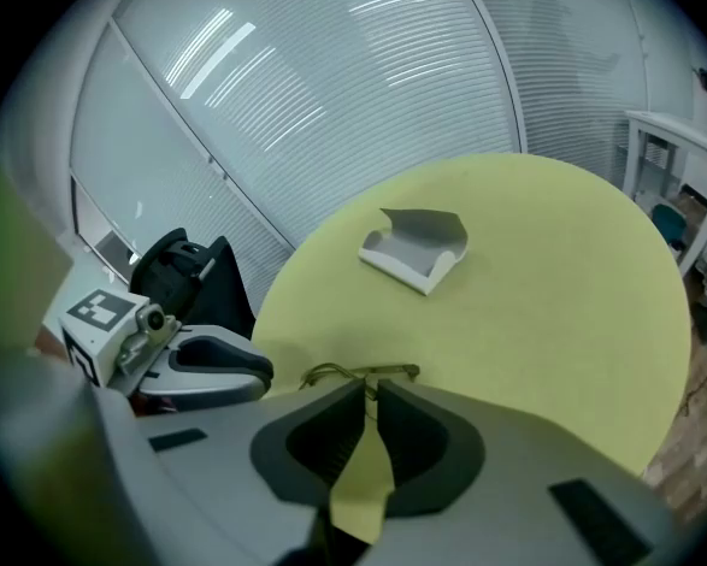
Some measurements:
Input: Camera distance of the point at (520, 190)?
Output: Approx. 0.231 m.
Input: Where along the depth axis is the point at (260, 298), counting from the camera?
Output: Approx. 1.134 m.
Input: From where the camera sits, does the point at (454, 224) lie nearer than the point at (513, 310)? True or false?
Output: False.
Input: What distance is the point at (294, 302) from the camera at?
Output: Approx. 0.367 m.
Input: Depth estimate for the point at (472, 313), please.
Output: Approx. 0.163 m.
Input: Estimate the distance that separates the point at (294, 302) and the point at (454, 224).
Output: Approx. 0.318 m.
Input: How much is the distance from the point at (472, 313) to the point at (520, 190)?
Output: Approx. 0.276 m.
